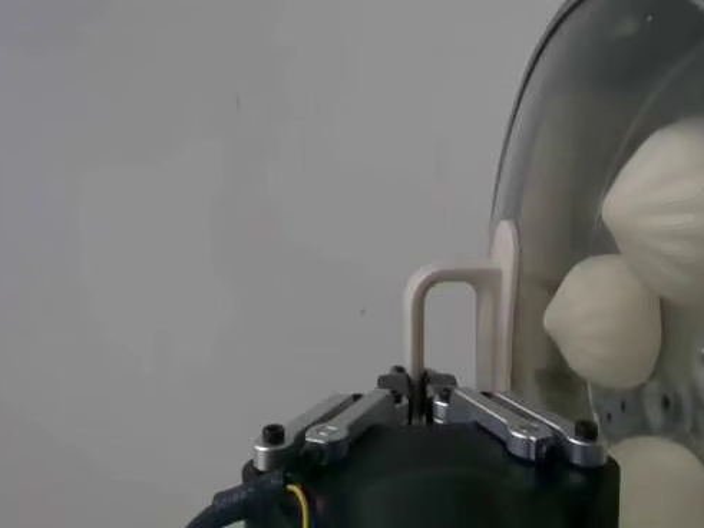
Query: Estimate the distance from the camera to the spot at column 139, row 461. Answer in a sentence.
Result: Along the camera's viewing axis, the spot at column 139, row 461 is 0.537 metres out.
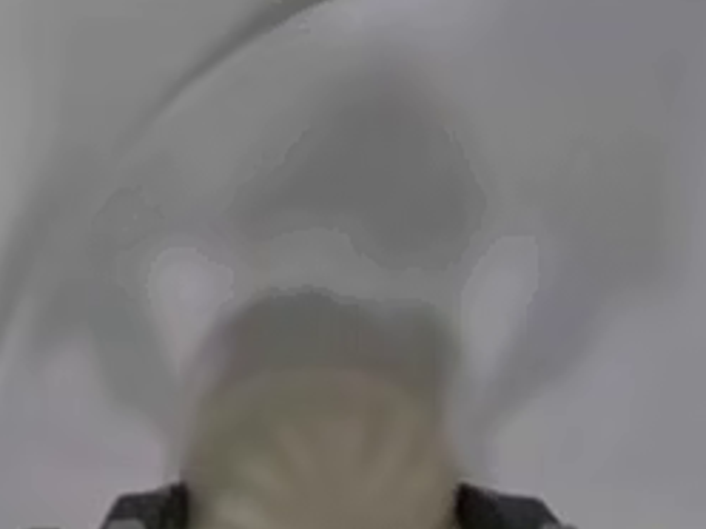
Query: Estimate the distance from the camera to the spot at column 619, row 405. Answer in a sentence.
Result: Along the camera's viewing axis, the spot at column 619, row 405 is 0.263 metres out.
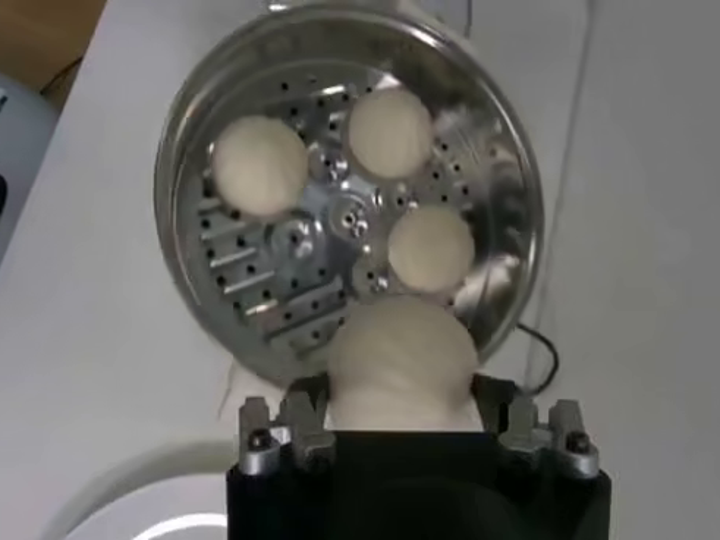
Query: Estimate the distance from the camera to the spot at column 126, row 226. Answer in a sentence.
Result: Along the camera's viewing axis, the spot at column 126, row 226 is 0.509 metres out.
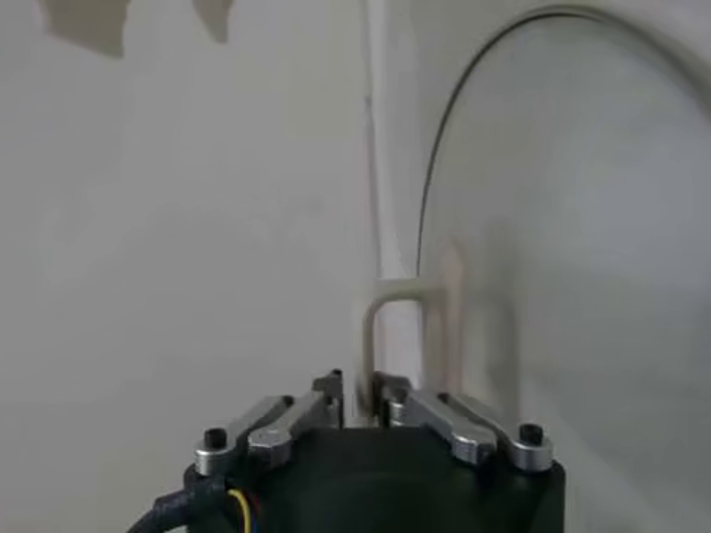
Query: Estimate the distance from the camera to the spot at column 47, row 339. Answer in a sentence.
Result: Along the camera's viewing axis, the spot at column 47, row 339 is 0.511 metres out.
